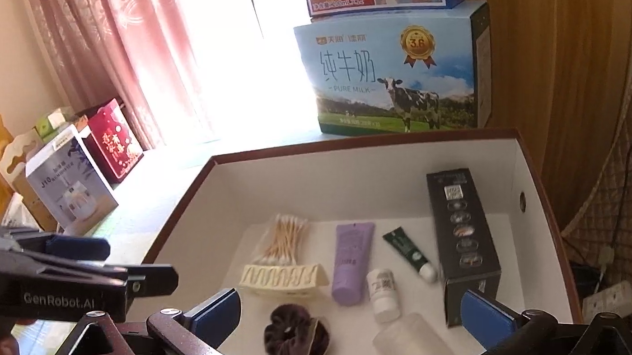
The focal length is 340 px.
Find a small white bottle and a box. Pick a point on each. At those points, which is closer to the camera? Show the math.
Small white bottle: pixel (383, 294), depth ≈ 30.9 cm
Box: pixel (403, 70), depth ≈ 43.3 cm
Depths: 30.9 < 43.3
Closer to the camera: small white bottle
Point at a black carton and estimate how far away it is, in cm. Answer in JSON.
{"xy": [465, 247], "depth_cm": 25.9}
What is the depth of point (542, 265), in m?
0.237
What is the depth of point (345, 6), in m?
0.436
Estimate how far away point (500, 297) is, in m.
0.302
